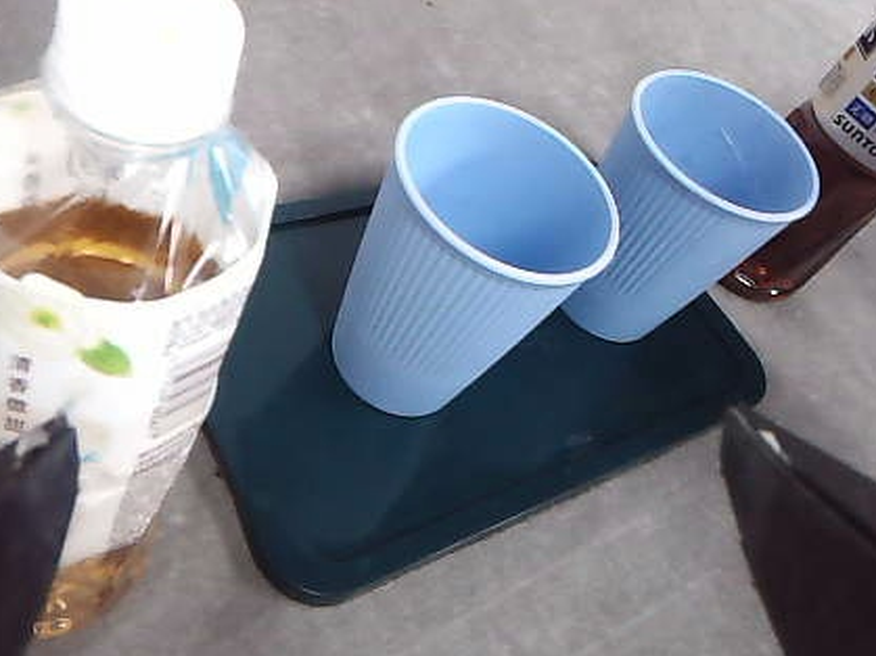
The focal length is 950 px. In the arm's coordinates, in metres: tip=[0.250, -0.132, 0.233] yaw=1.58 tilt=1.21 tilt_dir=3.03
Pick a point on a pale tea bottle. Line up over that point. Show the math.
Pale tea bottle: pixel (105, 276)
Spot straight below the gripper: below the picture
Error right in the picture ≈ -0.046 m
Error up in the picture ≈ 0.047 m
Picture right, in the arm's axes = (cos(yaw), sin(yaw)) = (cos(1.58), sin(1.58)) = (-0.009, 1.000)
Picture up, in the arm's axes = (-sin(yaw), cos(yaw)) = (-1.000, -0.009)
Move = error right × picture right + error up × picture up = -0.046 × (-0.009, 1.000) + 0.047 × (-1.000, -0.009) = (-0.047, -0.046) m
Goal = tip + move = (0.250, -0.132) + (-0.047, -0.046) = (0.203, -0.178) m
Length of the move = √((-0.047)² + (-0.046)²) = 0.066 m
Lined up before the move (within 0.02 m)? 0.066 ≥ 0.02, so no
